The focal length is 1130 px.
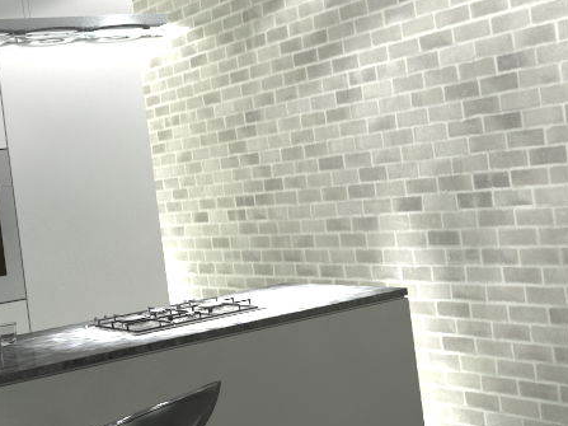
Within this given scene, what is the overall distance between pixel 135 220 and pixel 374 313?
194cm

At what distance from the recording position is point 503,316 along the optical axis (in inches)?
205

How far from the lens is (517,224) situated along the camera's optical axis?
5.03 m

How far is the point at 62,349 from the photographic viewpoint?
3.74m

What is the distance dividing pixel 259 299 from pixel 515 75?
155 cm

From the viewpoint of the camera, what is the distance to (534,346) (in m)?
5.04

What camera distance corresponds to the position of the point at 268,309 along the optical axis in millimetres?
4024

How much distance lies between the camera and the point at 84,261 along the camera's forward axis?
550cm

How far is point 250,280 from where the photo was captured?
7.32 meters

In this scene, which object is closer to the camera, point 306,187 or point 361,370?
point 361,370

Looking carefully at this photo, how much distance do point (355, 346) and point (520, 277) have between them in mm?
1360

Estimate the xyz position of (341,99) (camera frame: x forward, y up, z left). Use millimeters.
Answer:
(6137, 618, -313)

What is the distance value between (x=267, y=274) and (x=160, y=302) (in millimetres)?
1521

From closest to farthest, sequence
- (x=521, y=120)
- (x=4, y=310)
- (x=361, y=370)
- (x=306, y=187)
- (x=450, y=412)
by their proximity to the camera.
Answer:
(x=361, y=370) → (x=521, y=120) → (x=4, y=310) → (x=450, y=412) → (x=306, y=187)

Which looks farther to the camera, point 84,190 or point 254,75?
point 254,75

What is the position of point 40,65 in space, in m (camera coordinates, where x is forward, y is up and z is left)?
(5.42, 0.70, 1.15)

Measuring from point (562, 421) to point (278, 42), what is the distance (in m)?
2.85

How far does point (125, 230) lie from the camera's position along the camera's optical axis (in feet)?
18.4

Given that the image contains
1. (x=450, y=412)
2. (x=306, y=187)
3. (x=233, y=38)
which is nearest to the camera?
(x=450, y=412)

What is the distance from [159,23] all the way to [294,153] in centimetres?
238

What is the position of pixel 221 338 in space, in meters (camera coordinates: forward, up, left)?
(3.73, -0.41, 0.20)

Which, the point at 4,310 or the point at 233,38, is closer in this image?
the point at 4,310

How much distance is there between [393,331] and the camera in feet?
13.3
